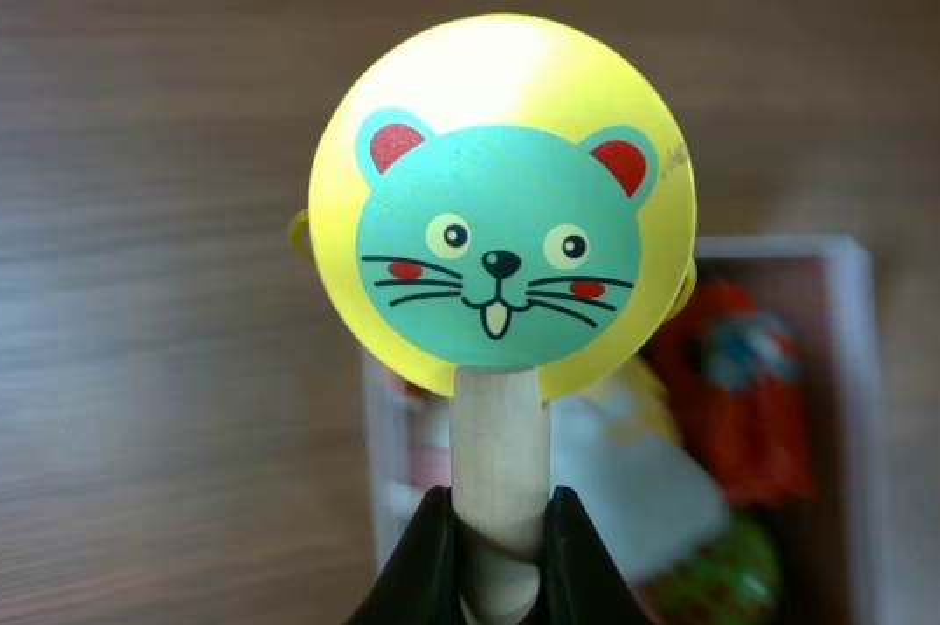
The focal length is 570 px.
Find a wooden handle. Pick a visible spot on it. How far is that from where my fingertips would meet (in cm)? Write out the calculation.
Where the fingertips would meet: at (500, 516), depth ≈ 9.5 cm
Wooden handle: at (498, 418), depth ≈ 7.9 cm
Forward = object depth − fingertip depth = 7.9 − 9.5 = -1.6 cm
Right of the fingertips ≈ 0.0 cm
Down from the fingertips ≈ -1.9 cm
Straight-line distance = √(forward² + right² + down²) = √((-1.6)² + 0.0² + (-1.9)²) = 2.5 cm
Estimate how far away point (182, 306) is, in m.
0.242
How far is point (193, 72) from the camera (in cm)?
24.5
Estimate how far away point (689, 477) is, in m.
0.228
